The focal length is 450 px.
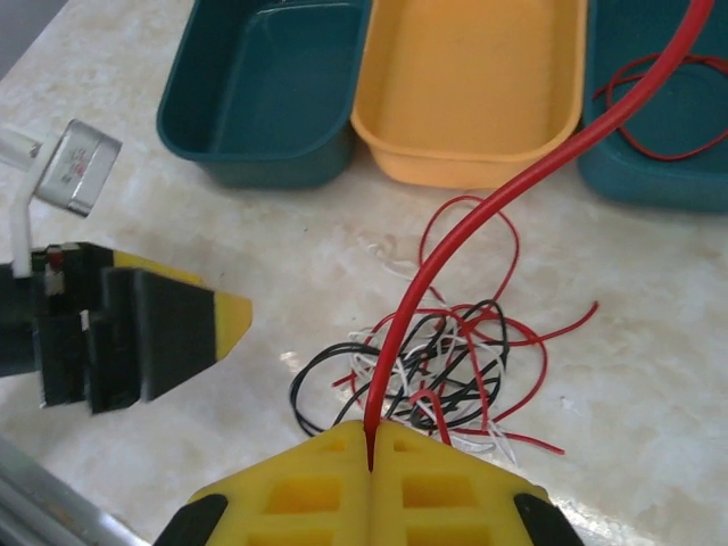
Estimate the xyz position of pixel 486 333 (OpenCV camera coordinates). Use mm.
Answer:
(89, 41, 325)

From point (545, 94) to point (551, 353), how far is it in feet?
0.716

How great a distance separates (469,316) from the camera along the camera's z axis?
331 millimetres

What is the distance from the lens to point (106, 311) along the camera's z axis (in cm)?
19.0

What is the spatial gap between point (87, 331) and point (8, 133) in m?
0.097

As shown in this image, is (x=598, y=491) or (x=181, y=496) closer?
(x=598, y=491)

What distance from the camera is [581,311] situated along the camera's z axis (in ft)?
1.050

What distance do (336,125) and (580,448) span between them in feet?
0.906

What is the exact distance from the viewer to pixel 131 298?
19.3 cm

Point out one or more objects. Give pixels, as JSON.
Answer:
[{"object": "looped red wire", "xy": [661, 114]}, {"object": "single red cable", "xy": [511, 195]}]

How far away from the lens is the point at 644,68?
0.373 metres

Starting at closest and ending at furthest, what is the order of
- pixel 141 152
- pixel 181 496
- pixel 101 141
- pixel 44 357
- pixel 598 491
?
pixel 44 357
pixel 101 141
pixel 598 491
pixel 181 496
pixel 141 152

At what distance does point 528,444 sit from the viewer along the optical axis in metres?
0.297

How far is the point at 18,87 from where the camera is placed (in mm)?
495

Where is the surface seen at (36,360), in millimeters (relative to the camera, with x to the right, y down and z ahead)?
(-141, 35, 190)

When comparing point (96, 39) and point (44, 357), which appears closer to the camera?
point (44, 357)

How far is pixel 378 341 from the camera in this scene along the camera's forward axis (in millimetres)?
335

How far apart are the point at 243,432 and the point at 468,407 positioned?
0.163 metres
